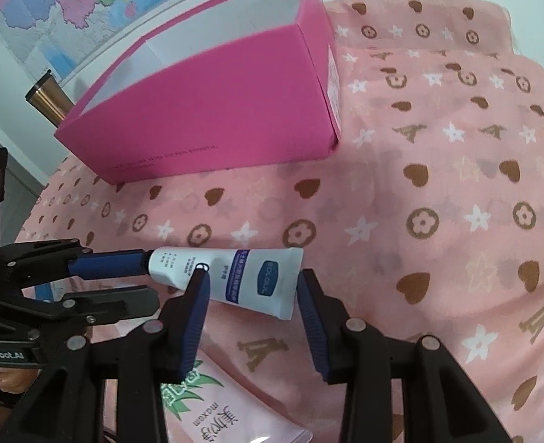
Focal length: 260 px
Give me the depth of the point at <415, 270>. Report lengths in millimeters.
125

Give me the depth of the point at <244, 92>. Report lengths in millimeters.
148

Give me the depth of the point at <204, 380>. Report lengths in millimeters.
113

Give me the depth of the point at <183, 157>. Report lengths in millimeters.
219

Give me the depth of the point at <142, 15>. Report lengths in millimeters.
314

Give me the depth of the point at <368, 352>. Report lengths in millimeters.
66

